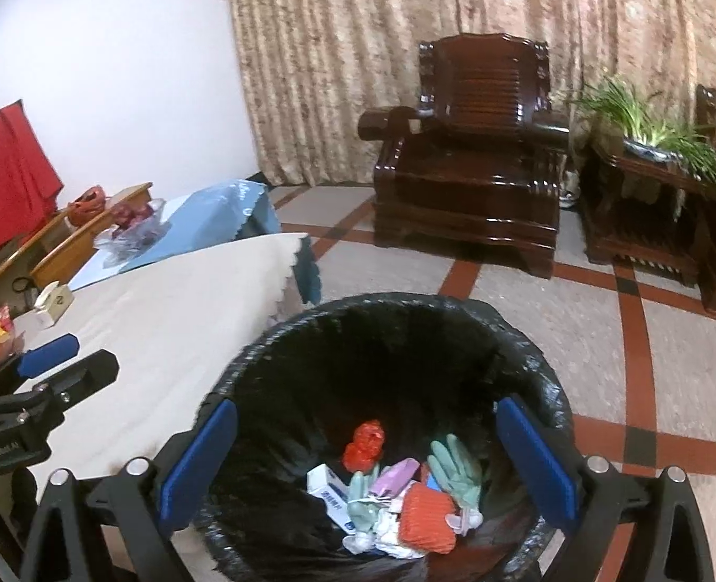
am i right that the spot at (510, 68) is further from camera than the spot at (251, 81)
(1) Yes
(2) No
(2) No
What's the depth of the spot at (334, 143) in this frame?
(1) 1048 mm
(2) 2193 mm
(2) 2193 mm
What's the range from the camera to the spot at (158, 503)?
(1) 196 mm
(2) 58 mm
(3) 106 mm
(2) 58 mm
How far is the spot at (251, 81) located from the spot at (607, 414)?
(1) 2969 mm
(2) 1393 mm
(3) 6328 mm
(1) 2969 mm
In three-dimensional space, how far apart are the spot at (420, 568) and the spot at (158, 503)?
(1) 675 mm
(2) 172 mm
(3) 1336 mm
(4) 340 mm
(4) 340 mm
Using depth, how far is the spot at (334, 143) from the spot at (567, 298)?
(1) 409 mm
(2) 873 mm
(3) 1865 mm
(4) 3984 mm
(3) 1865 mm
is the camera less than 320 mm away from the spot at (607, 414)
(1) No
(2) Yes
(1) No
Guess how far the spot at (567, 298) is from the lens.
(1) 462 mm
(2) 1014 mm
(2) 1014 mm
